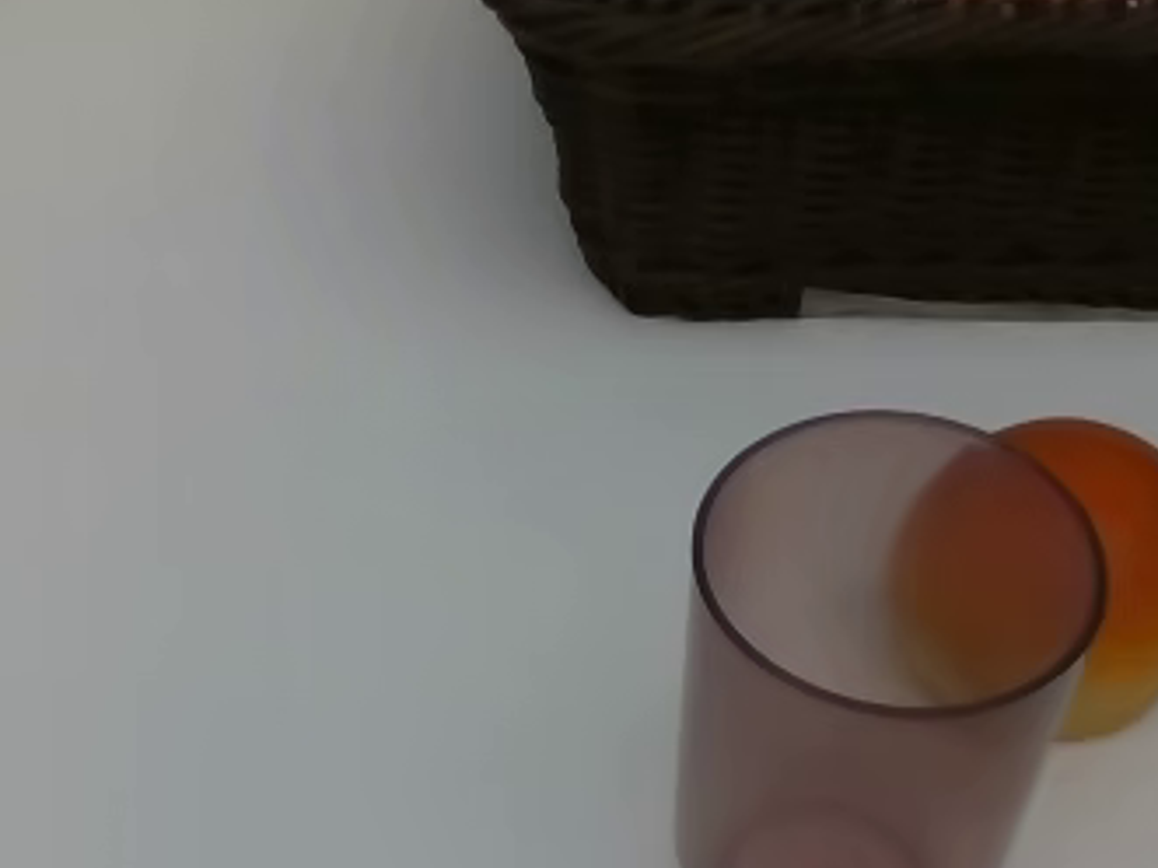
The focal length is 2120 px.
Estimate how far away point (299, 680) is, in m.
0.474
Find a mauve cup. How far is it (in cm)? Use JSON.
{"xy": [900, 582], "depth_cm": 40.6}
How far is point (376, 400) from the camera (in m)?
0.523
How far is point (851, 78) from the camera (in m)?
0.456
